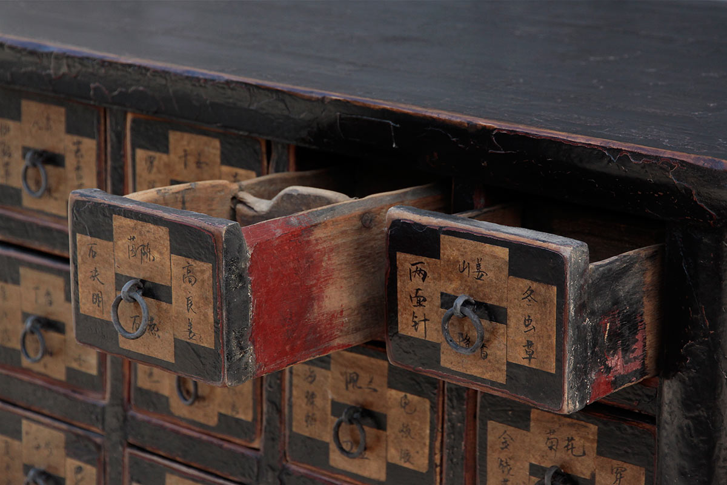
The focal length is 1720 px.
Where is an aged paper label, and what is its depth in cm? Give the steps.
Pixel: (531, 324)
Edge pixels: (527, 280), (535, 368)
Apparent size = sqrt((535 - 527)^2 + (368 - 280)^2) = 88 px
Physical size ≈ 5.8 cm
Depth = focal length * physical size / apparent size = 1720 * 5.8 / 88 = 113.4 cm
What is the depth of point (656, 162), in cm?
114.9
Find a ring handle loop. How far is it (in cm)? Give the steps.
Pixel: (130, 297)
Edge pixels: (130, 339), (131, 279)
Apparent size = sqrt((131 - 130)^2 + (339 - 279)^2) = 60 px
Physical size ≈ 4.2 cm
Depth = focal length * physical size / apparent size = 1720 * 4.2 / 60 = 120.4 cm
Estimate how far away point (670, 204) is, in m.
1.154
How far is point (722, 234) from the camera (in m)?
1.146
